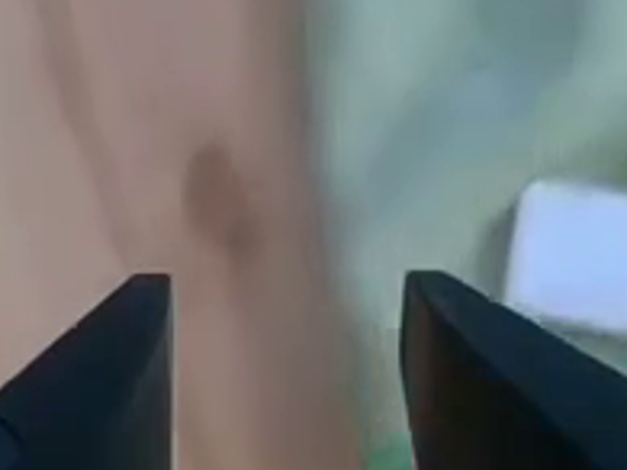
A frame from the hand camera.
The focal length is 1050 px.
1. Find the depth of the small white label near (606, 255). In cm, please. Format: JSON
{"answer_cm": 27.7}
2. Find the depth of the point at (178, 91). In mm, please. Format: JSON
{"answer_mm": 296}
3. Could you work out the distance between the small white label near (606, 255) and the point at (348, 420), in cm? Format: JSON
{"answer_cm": 7.8}
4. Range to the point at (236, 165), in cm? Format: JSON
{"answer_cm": 29.2}
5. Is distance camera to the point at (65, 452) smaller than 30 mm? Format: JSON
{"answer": false}
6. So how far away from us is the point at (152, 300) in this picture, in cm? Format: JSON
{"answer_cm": 9.8}
